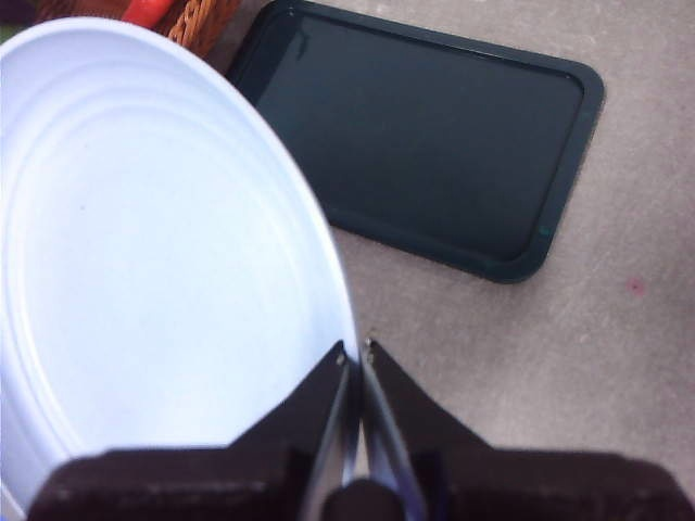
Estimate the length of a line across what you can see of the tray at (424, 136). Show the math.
Real size ≈ 27.6 cm
Opposite edges: (229, 65), (573, 185)
Size in the image = √((573 − 229)² + (185 − 65)²) = 364 px
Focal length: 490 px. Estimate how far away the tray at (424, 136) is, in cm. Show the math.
Distance from the camera = focal length × real size / size in the image = 490 × 27.6 / 364 = 37.2 cm
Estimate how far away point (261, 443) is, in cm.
8.0
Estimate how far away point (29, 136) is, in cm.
16.7
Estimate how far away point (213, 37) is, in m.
0.39
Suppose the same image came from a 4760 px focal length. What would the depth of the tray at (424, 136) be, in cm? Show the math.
Distance from the camera = focal length × real size / size in the image = 4760 × 27.6 / 364 = 360.9 cm
